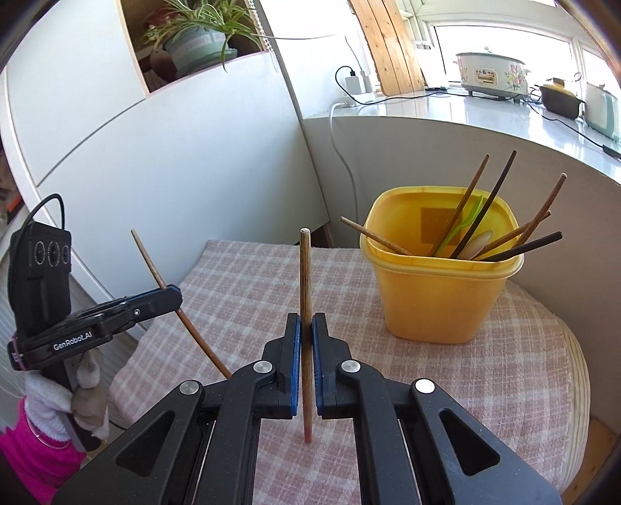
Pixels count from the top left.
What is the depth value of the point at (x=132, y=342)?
0.486m.

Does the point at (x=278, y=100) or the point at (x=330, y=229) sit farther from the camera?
The point at (x=330, y=229).

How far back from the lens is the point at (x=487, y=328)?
0.212m.

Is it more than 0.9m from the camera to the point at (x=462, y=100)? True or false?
False.

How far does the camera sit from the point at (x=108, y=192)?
0.343m.

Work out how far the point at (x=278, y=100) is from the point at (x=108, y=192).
0.425m.

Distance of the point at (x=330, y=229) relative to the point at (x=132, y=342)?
0.669m.

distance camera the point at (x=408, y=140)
0.327m.

